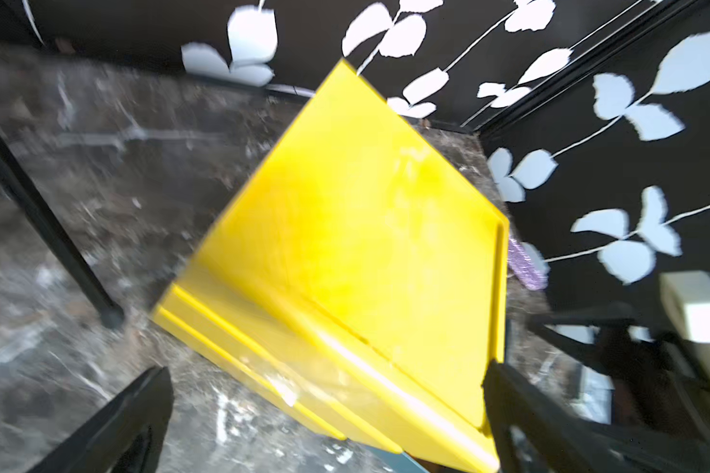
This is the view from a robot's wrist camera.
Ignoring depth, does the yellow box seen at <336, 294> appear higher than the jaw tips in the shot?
yes
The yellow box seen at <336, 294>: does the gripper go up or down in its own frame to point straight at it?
down
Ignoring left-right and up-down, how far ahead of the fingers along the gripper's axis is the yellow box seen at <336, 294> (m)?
0.073
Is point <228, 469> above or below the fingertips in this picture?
below
